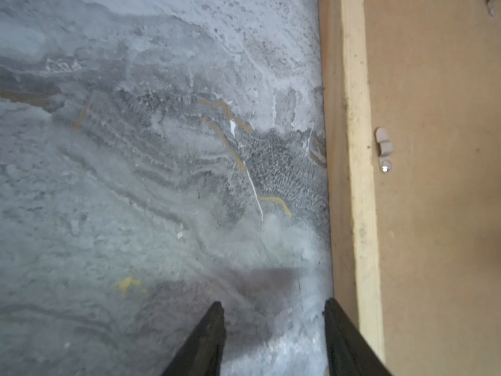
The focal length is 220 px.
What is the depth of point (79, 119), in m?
0.092
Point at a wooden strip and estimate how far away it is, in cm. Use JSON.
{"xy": [349, 135], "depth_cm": 10.4}
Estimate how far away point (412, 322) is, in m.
0.119
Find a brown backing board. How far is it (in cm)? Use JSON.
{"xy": [480, 82], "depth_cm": 14.6}
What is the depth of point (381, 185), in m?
0.118
